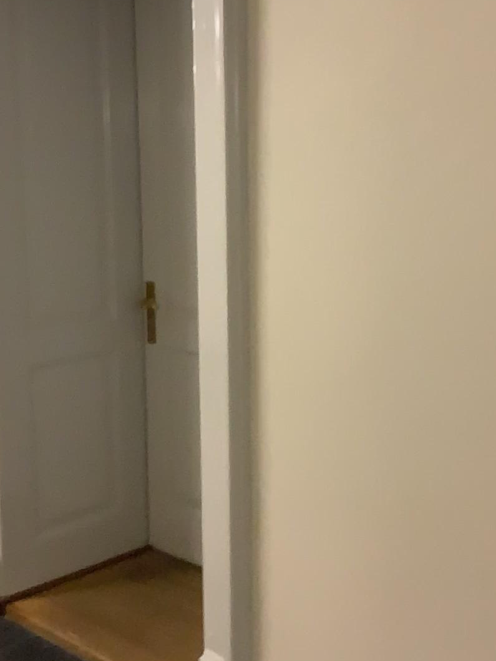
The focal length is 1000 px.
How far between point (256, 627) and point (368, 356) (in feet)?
2.77

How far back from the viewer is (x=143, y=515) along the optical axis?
3925mm

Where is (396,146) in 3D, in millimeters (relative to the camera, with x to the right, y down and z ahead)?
(322, -400, 2151)

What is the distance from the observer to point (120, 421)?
3.79m

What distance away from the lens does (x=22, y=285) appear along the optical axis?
3433 millimetres

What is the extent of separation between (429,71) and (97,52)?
1.76m

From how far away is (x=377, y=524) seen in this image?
2.33 metres

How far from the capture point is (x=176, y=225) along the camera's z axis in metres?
3.62

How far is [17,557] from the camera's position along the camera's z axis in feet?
11.6

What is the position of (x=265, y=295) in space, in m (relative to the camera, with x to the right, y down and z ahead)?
(0.04, -0.09, 2.47)

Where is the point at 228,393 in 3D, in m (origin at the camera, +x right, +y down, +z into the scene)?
(-0.05, 0.16, 2.55)

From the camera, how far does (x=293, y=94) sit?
2.33 m

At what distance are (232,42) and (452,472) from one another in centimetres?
113

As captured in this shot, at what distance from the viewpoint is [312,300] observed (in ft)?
7.80

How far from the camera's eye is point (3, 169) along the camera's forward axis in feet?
10.9
